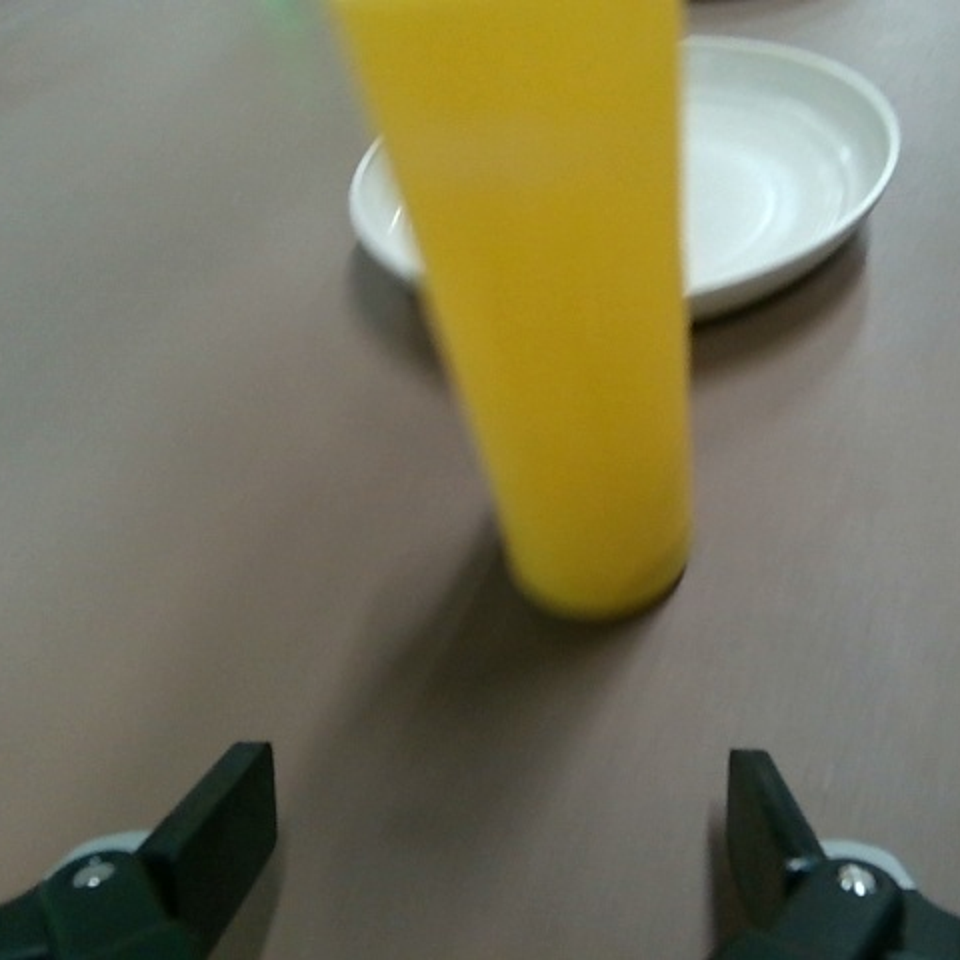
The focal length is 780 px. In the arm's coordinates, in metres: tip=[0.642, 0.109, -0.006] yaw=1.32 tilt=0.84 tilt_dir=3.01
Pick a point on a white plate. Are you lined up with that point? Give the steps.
White plate: pixel (791, 139)
Spot straight below the gripper: (508, 764)
Offset right in the picture ≈ 0.109 m
Offset up in the picture ≈ 0.239 m
Picture right, in the arm's axes = (cos(yaw), sin(yaw)) = (cos(1.32), sin(1.32)) = (0.248, 0.969)
Picture up, in the arm's axes = (-sin(yaw), cos(yaw)) = (-0.969, 0.248)
Move = offset right × picture right + offset up × picture up = 0.109 × (0.248, 0.969) + 0.239 × (-0.969, 0.248) = (-0.205, 0.165) m
New position = tip + move = (0.642, 0.109) + (-0.205, 0.165) = (0.437, 0.274) m
Distance to move = √((-0.205)² + 0.165²) = 0.263 m
Lined up (within 0.02 m)? 0.263 ≥ 0.02, so no
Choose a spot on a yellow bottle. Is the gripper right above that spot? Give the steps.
Yellow bottle: pixel (525, 115)
Spot straight below the gripper: (508, 764)
Offset right in the picture ≈ 0.024 m
Offset up in the picture ≈ 0.033 m
Picture right, in the arm's axes = (cos(yaw), sin(yaw)) = (cos(1.32), sin(1.32)) = (0.248, 0.969)
Picture up, in the arm's axes = (-sin(yaw), cos(yaw)) = (-0.969, 0.248)
Move = offset right × picture right + offset up × picture up = 0.024 × (0.248, 0.969) + 0.033 × (-0.969, 0.248) = (-0.026, 0.031) m
New position = tip + move = (0.642, 0.109) + (-0.026, 0.031) = (0.616, 0.140) m
Distance to move = √((-0.026)² + 0.031²) = 0.040 m
Lined up (within 0.02 m)? 0.040 ≥ 0.02, so no
